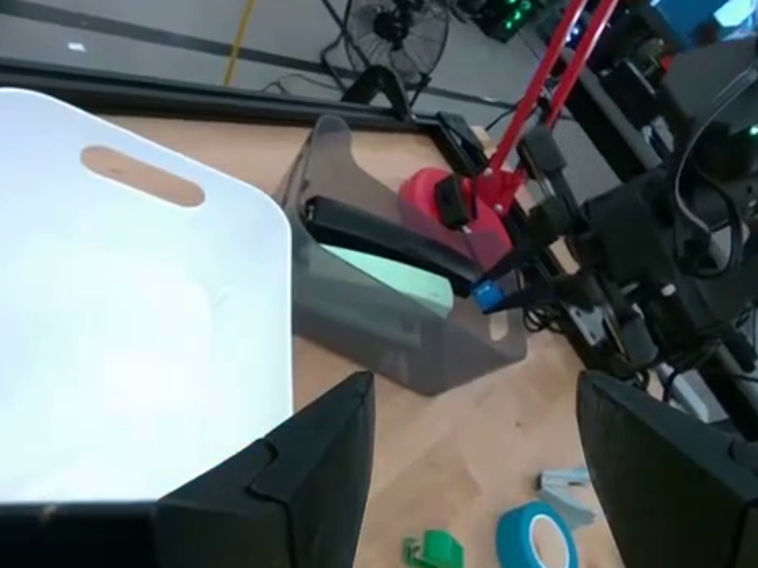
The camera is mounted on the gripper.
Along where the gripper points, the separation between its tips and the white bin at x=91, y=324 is 15.2 cm.
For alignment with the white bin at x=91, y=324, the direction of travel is left.
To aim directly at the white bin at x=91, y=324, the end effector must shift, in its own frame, down.
